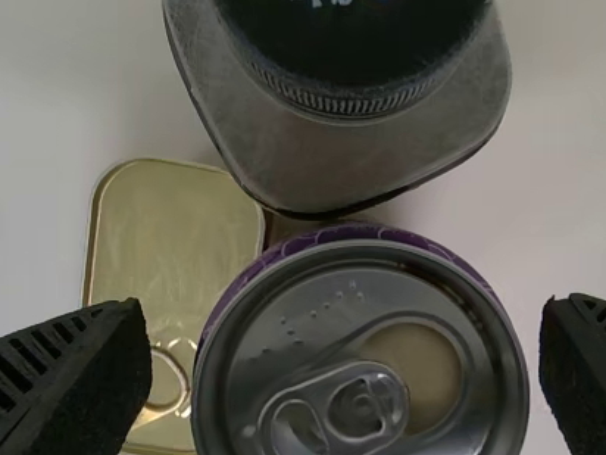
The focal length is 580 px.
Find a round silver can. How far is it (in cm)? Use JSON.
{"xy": [361, 393], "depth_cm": 9.3}
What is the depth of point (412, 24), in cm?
7.4
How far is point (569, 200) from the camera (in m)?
0.249
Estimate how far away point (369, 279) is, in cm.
9.1
